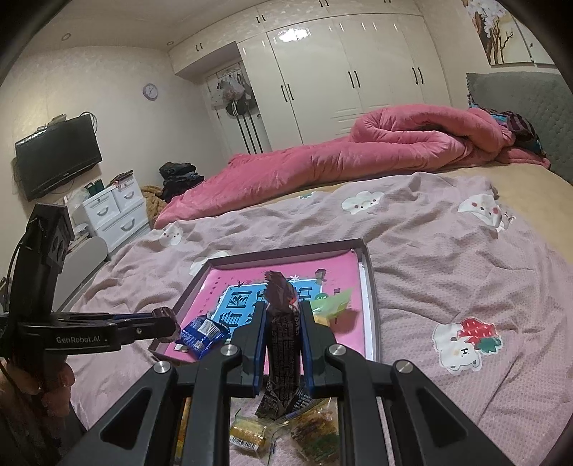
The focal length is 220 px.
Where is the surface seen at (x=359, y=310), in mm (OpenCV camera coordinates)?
(94, 74, 256)

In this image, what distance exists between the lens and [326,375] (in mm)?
66

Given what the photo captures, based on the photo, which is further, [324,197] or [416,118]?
[416,118]

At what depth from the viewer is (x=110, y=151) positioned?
4.527ft

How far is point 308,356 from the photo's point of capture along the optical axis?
0.074m

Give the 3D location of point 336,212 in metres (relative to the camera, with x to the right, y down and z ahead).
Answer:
(0.117, -0.084, 0.472)

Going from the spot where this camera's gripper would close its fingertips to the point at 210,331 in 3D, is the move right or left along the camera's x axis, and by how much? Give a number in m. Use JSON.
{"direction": "left", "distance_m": 0.099}

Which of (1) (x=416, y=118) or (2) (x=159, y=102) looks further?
(2) (x=159, y=102)

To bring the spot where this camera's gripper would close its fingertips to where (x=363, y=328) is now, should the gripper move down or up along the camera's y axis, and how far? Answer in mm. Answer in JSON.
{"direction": "down", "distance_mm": 53}

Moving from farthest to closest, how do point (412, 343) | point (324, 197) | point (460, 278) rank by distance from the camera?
point (324, 197), point (460, 278), point (412, 343)

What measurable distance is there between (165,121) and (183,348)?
9.022 feet

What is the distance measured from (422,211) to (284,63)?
2.570m

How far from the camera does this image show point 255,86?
207.3 cm

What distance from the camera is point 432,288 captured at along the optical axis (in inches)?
9.17

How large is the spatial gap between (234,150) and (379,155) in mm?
3094

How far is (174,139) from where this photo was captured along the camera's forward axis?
2210mm

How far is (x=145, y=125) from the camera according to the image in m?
1.746

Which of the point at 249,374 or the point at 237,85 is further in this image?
the point at 237,85

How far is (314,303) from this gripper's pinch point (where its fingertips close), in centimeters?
16.2

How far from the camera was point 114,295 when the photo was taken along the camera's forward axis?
44.1cm

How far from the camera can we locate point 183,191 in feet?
6.431

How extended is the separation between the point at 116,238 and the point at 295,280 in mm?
1496

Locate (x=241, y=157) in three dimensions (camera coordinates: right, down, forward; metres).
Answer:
(-0.307, -0.678, 1.472)

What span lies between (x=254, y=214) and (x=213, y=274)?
0.221m

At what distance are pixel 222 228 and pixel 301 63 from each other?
2451 mm

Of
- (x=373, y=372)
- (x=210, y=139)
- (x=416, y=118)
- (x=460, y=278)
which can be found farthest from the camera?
(x=210, y=139)

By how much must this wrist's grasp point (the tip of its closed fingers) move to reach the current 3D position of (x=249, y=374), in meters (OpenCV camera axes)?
(-0.013, 0.006, -0.062)
